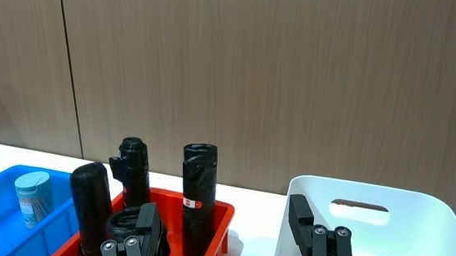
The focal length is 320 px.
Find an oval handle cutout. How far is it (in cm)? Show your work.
Position in the image: (365, 213)
Opposite edges: (329, 205), (389, 217)
Span in the image = √((389 − 329)² + (217 − 205)²) = 61 px
True span ≈ 8.3 cm
Depth = focal length × true span ÷ span in the image = 320 × 8.3 ÷ 61 = 43.5 cm
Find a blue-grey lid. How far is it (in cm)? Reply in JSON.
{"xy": [28, 183], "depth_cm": 48.6}
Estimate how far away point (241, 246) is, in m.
0.486
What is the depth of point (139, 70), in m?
0.633
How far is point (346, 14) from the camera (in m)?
0.495
